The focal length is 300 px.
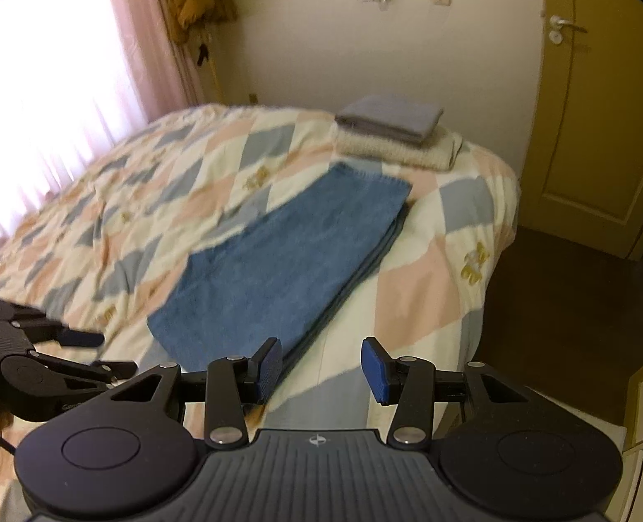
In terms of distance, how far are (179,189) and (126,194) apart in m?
0.23

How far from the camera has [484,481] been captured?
3.8 centimetres

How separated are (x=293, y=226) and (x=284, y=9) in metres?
1.85

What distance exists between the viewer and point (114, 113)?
1.51 metres

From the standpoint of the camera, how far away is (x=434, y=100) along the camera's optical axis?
4.814ft

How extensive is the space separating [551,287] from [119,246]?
5.048ft

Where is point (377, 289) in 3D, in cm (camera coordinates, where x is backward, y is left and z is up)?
(-42.2, -7.7, -3.9)

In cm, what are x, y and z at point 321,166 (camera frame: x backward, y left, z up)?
(-69.5, -0.1, 21.7)

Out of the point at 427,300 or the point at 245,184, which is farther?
the point at 245,184

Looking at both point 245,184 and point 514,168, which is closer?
point 245,184

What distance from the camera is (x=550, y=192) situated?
114.7 centimetres

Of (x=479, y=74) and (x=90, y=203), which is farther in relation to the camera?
(x=479, y=74)

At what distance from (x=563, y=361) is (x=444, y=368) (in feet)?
3.05

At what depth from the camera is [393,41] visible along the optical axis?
4.422 ft

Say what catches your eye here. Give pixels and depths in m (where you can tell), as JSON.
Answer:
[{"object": "patchwork quilt", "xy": [164, 172], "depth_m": 0.835}, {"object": "yellow door", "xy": [586, 118]}, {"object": "curtained window", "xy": [53, 98]}]

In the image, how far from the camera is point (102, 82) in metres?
1.33

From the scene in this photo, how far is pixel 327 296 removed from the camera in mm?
414

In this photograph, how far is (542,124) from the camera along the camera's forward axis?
98.3 centimetres
